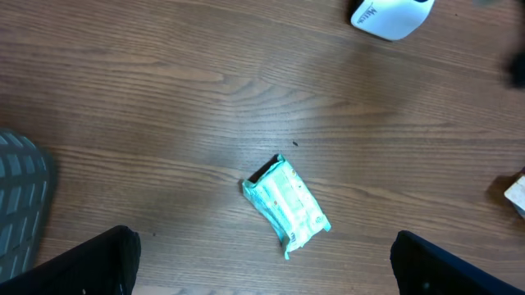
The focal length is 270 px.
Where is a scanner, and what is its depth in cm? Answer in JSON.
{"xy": [391, 13], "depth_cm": 34.8}
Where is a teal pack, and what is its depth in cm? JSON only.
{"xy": [287, 204], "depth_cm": 34.1}
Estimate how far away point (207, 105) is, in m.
0.35
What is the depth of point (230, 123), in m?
0.36
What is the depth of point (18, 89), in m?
0.31
